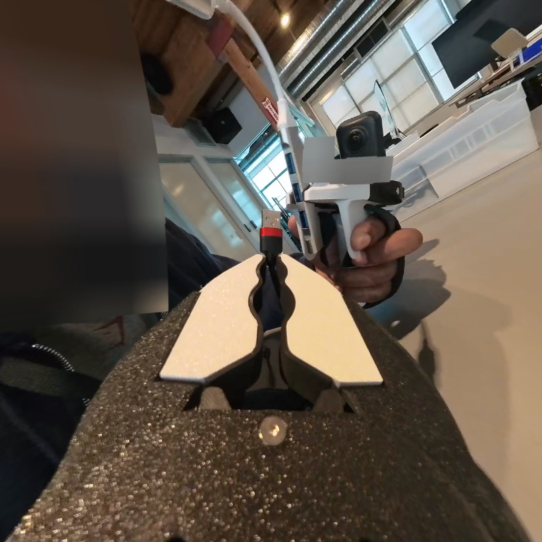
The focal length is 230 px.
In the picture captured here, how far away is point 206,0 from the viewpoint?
1.34m

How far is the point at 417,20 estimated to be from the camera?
4538 mm

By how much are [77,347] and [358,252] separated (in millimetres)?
269

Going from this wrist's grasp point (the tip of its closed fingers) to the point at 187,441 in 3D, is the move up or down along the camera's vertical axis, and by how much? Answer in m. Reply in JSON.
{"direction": "down", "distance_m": 0.044}

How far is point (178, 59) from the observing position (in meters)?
2.80

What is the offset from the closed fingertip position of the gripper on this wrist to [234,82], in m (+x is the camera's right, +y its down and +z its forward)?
(-0.595, -3.076, 3.578)

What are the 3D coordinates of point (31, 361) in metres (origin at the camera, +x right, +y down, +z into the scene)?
(-0.203, 0.077, 0.193)

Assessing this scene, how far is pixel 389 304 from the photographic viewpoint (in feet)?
0.84

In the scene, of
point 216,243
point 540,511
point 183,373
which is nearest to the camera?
point 183,373

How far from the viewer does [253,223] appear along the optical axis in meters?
3.72

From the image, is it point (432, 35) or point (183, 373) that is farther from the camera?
point (432, 35)

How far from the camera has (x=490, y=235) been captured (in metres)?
0.24

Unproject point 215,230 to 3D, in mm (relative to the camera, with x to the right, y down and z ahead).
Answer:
(-739, -544, 3030)

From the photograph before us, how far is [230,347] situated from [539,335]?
18.7 centimetres

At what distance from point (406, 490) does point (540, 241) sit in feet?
0.87

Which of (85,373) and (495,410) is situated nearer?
(495,410)

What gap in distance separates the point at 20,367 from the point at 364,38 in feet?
23.21

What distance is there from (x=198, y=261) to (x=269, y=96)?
10.307 ft

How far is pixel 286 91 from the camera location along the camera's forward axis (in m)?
4.38

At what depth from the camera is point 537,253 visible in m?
0.19

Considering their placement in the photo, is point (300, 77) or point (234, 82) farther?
point (300, 77)

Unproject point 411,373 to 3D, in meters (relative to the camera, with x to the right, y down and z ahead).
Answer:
(0.041, 0.030, 0.067)

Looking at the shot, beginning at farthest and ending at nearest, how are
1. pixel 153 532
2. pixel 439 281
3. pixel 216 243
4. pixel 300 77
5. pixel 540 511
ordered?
pixel 300 77
pixel 216 243
pixel 439 281
pixel 540 511
pixel 153 532

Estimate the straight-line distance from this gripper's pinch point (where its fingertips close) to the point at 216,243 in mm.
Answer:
2875

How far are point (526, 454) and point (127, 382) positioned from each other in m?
0.17

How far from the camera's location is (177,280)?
31.9 centimetres

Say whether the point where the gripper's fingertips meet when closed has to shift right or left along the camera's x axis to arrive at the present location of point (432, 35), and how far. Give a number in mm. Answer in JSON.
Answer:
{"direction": "right", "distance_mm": 3224}
